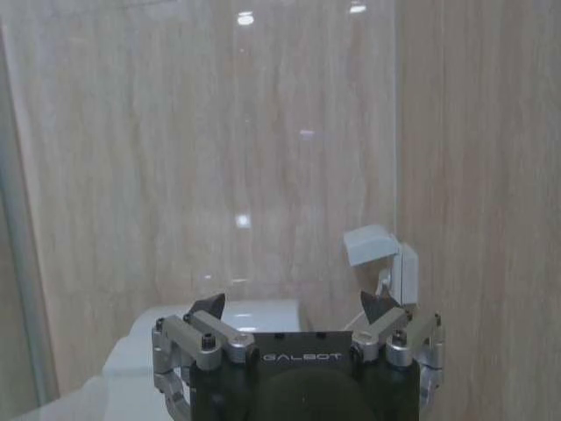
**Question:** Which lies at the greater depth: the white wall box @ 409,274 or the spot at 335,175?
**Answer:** the spot at 335,175

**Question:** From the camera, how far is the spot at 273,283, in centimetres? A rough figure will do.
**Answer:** 82 centimetres

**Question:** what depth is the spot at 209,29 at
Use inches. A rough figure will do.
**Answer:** 29 inches

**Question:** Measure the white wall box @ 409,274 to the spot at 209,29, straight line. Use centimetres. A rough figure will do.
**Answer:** 68 centimetres

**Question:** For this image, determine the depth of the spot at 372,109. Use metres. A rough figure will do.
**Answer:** 0.75 metres

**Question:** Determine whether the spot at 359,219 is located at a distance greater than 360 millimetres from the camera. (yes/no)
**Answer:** yes

